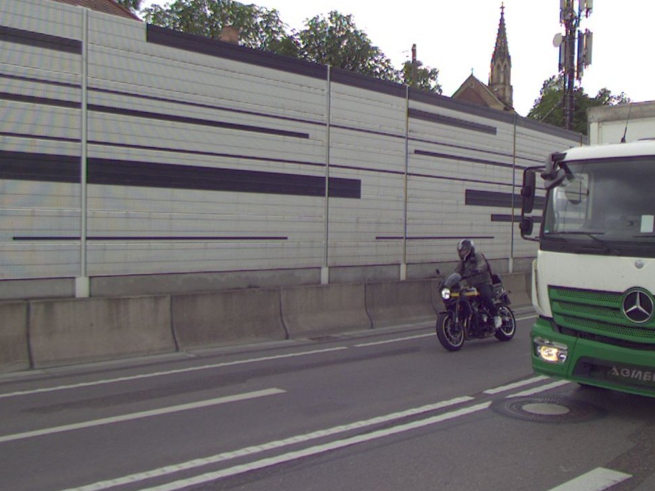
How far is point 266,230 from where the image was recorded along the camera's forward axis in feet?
42.5

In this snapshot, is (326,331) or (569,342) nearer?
(569,342)

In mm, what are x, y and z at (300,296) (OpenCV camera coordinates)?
(-459, 840, 11749)

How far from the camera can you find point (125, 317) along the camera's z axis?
9755 mm

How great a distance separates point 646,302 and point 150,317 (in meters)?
6.81

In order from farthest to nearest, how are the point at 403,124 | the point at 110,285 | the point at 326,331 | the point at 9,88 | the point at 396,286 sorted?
the point at 403,124 → the point at 396,286 → the point at 326,331 → the point at 110,285 → the point at 9,88

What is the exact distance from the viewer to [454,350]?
9.95 metres

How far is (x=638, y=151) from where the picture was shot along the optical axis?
20.1 ft

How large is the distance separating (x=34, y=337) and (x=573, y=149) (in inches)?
275

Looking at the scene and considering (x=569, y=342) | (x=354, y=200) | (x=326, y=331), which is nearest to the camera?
(x=569, y=342)

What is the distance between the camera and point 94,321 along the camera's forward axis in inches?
373

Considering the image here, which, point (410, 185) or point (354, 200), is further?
point (410, 185)

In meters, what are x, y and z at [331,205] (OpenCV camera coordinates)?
(0.10, -0.80, 14.04)

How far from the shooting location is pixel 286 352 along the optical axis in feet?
32.7

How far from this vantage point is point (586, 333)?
6.36m

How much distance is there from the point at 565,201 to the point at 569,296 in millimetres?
1016

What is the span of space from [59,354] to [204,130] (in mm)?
4663

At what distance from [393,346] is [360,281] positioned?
14.4 feet

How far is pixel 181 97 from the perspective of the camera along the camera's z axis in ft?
38.5

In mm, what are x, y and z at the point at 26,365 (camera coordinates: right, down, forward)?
(-3783, 1461, 8755)

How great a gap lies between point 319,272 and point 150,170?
4.15 meters

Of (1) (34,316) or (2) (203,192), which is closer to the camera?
(1) (34,316)

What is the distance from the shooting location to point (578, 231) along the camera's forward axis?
252 inches
